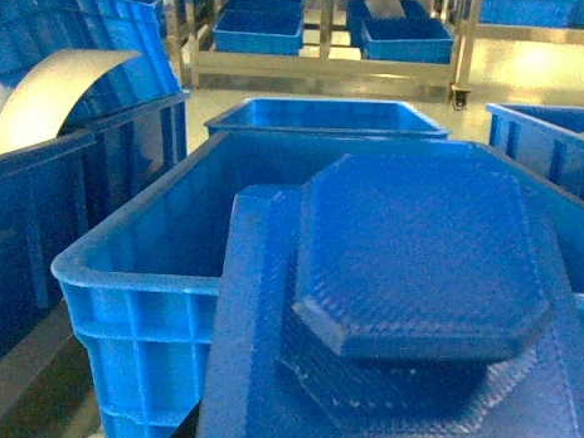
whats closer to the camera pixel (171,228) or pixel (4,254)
pixel (171,228)
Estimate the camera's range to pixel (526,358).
about 6.2cm
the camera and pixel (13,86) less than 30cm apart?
nope
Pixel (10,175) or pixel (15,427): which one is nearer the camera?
pixel (15,427)
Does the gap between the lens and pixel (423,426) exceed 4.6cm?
yep
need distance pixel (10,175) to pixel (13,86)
about 25.6cm
